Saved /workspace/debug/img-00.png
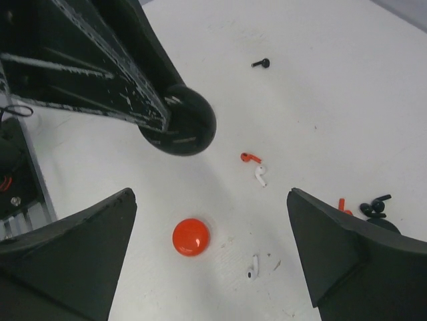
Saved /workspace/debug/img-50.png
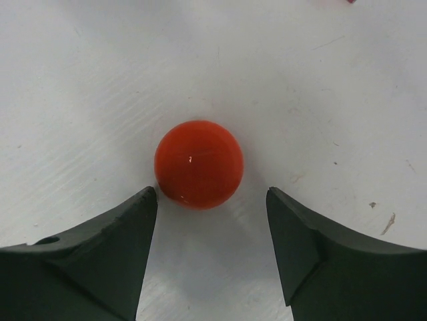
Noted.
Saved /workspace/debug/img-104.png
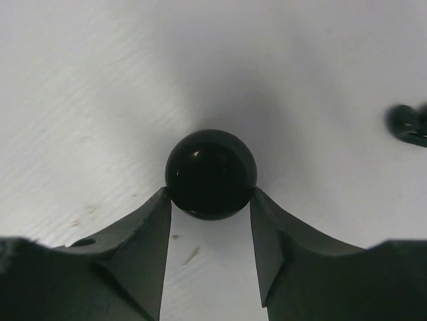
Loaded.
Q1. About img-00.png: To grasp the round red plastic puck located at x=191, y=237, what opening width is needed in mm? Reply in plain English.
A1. The round red plastic puck located at x=191, y=237 measures 50 millimetres across.

